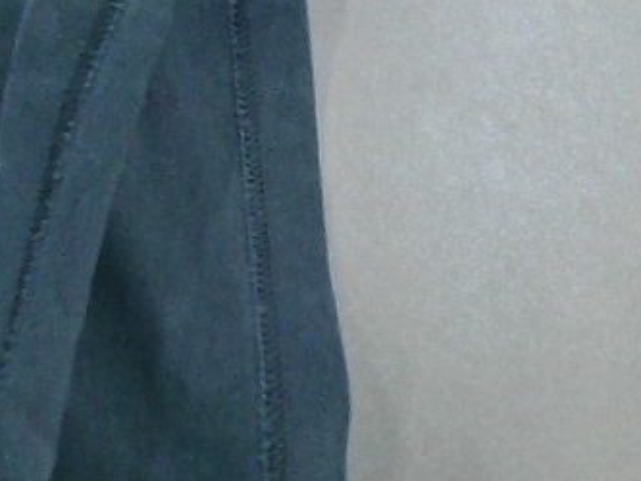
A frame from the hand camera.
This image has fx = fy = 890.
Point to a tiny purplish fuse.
not in view

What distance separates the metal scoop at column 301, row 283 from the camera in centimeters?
not in frame

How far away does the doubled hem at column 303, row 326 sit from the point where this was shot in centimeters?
21.2 centimeters

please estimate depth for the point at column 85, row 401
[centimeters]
20.0 centimeters

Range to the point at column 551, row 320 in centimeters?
23.2 centimeters

